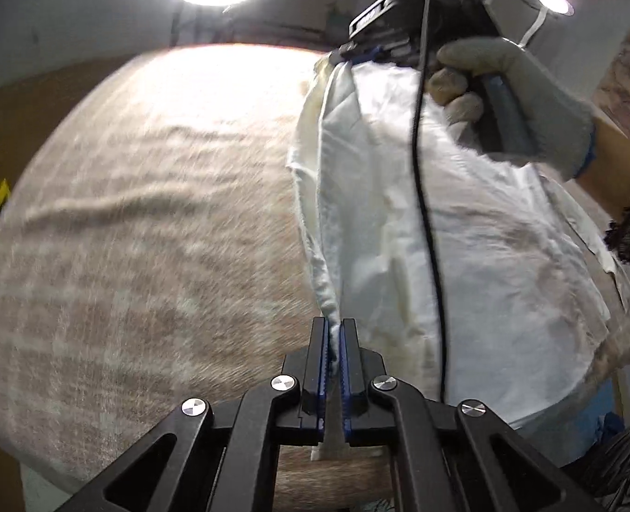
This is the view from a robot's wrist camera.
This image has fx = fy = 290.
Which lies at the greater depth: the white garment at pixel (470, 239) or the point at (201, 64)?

I think the point at (201, 64).

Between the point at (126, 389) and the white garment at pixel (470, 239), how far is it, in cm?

roughly 29.3 cm

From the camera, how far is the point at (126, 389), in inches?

About 4.9 in from the camera.

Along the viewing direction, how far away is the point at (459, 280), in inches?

8.3 in or so.

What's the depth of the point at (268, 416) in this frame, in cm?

The point at (268, 416) sits about 6.8 cm away.

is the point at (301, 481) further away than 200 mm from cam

No.

